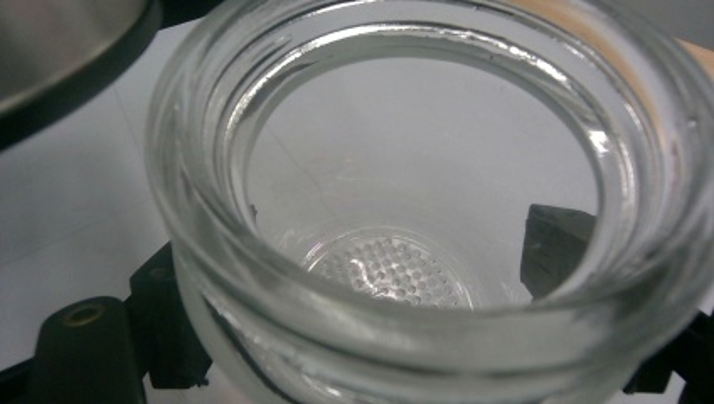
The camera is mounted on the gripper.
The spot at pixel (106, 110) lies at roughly 12.1 in from the camera.
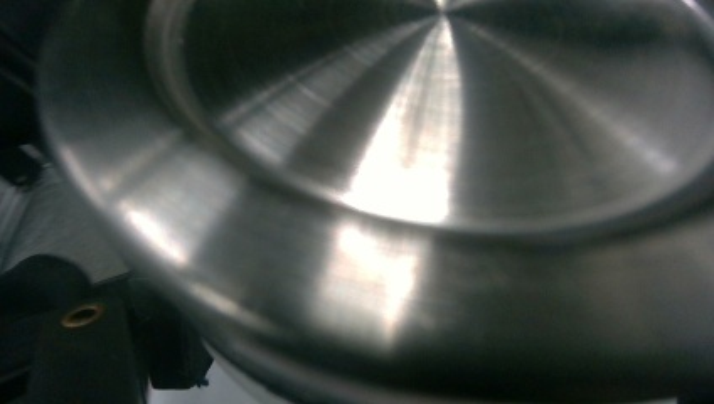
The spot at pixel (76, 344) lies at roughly 2.2 in from the camera.
